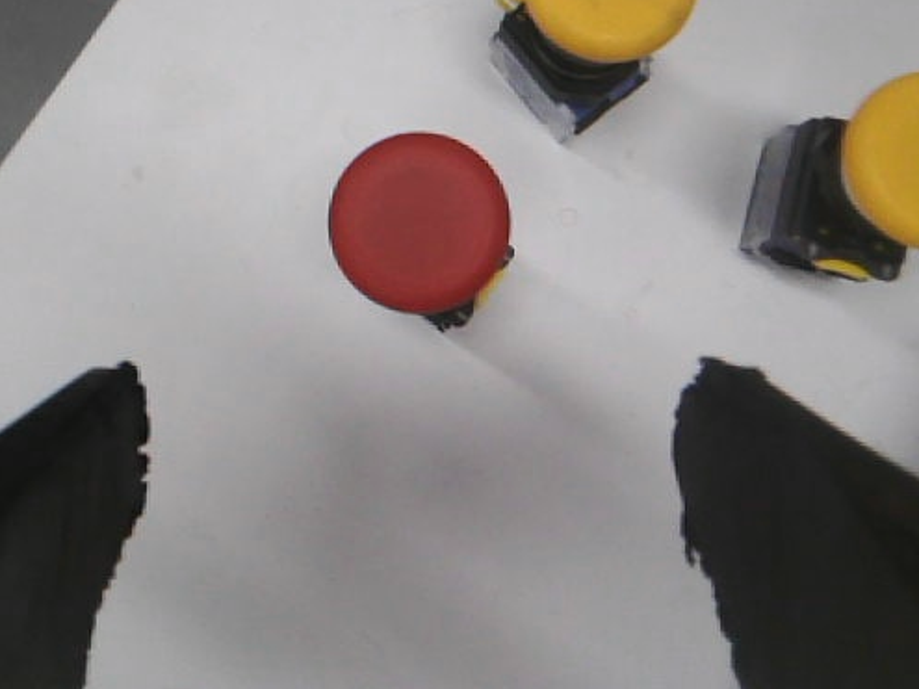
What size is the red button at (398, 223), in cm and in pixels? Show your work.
Real size ≈ 3.7 cm
Opposite edges: (329, 223), (509, 223)
Size in the image = 509 - 329 = 180 px
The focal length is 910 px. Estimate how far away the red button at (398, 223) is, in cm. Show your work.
Depth = focal length × real size / size in the image = 910 × 3.7 / 180 = 18.7 cm
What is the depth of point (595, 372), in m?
0.255
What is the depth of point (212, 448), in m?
0.253
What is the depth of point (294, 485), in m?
0.251
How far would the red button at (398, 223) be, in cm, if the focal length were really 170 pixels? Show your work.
Depth = focal length × real size / size in the image = 170 × 3.7 / 180 = 3.5 cm
